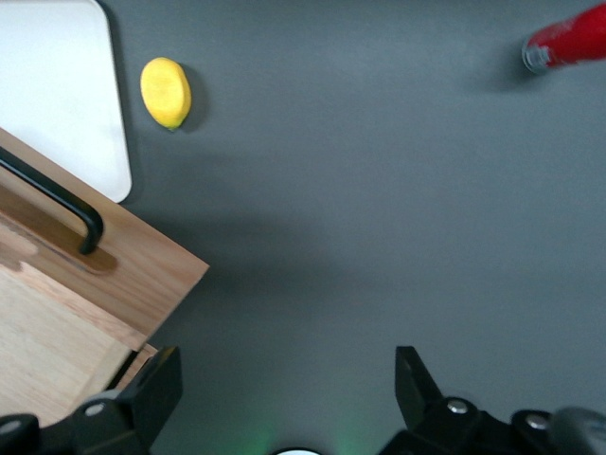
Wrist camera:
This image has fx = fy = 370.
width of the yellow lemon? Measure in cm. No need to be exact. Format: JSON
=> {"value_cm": 6}
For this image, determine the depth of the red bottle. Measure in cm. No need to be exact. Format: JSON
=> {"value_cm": 38}
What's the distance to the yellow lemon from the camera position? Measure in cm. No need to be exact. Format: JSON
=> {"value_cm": 45}
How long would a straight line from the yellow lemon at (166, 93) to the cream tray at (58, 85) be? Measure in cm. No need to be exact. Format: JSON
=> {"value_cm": 17}
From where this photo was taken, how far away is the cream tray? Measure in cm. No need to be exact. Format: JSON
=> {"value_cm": 49}
